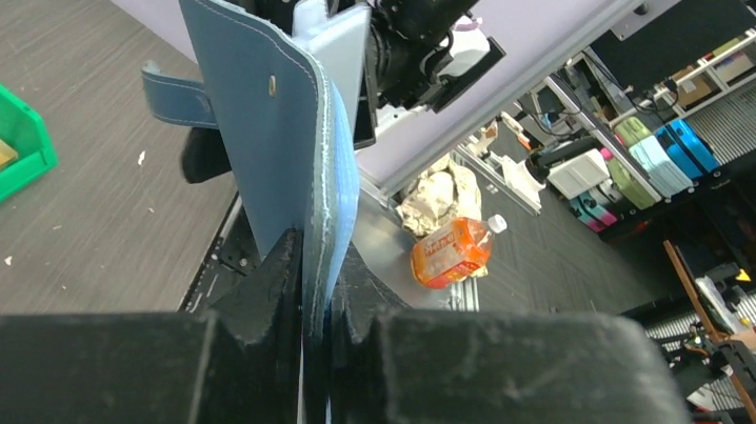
Prompt: With 12 o'clock as straight ahead, which is closer to the direction of the dark blue cover located at (687, 149) for a viewer in front of the camera looking back at it: 9 o'clock or 3 o'clock?
Response: 9 o'clock

Prompt: One statement says the dark blue cover located at (687, 149) is right of the image centre; another says it is left. Which should be accepted, the second or the first?
Response: the first

